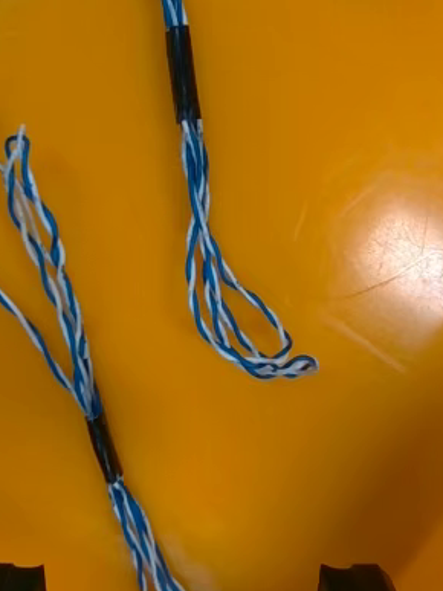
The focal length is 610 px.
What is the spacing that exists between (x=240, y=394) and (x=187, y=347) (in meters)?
0.019

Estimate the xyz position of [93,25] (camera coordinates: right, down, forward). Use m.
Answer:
(-0.027, -0.058, 0.126)

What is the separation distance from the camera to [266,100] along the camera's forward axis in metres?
0.136

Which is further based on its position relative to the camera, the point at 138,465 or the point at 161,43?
the point at 138,465

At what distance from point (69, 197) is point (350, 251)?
0.068m

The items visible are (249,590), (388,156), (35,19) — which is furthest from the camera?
(249,590)

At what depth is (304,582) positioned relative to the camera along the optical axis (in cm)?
16.9

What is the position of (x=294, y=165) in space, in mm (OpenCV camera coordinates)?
(17, -30, 141)

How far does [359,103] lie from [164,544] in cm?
12.1

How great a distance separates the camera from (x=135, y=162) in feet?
0.441

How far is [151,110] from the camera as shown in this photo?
0.434 feet

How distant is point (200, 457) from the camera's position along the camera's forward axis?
0.508 feet

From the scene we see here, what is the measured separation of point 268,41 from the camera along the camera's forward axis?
0.133 meters

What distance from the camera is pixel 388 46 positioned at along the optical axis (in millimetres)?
138

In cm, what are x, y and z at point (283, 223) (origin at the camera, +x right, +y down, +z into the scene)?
(1.4, -1.7, 14.4)

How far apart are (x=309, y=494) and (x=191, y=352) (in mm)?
52

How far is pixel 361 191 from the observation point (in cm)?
14.5

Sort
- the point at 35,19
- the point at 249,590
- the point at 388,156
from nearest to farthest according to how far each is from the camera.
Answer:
1. the point at 35,19
2. the point at 388,156
3. the point at 249,590

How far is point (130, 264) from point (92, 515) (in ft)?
0.218

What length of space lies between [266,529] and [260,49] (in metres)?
0.121

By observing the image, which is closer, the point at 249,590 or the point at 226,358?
the point at 226,358

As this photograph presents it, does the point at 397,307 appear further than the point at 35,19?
Yes

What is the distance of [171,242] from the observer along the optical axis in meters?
0.140
